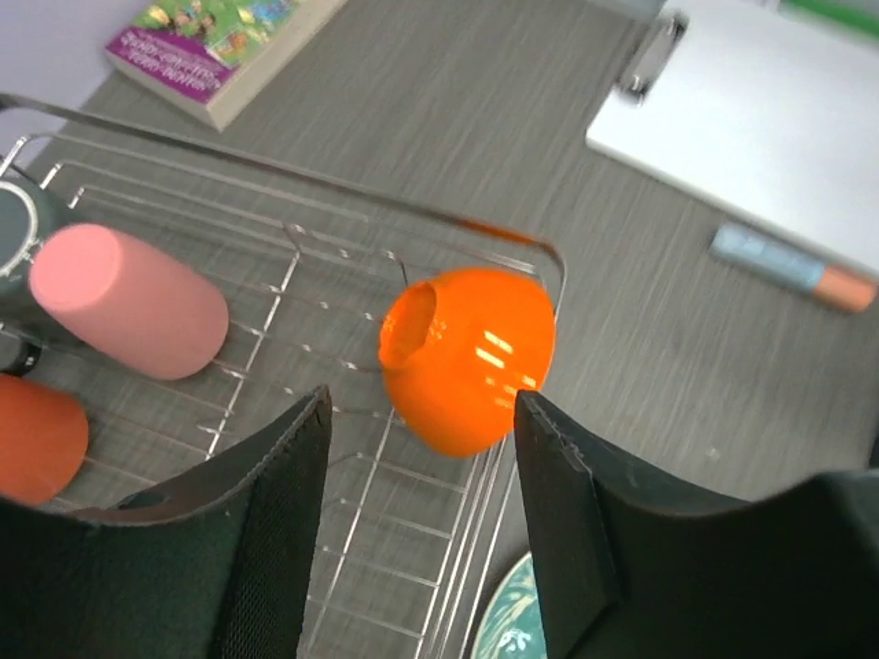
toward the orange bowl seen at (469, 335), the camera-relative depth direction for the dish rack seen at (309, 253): closer
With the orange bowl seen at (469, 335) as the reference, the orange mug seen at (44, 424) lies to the left in the picture.
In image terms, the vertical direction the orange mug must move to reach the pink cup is up.
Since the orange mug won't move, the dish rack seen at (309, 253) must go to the left in the image to meet it.
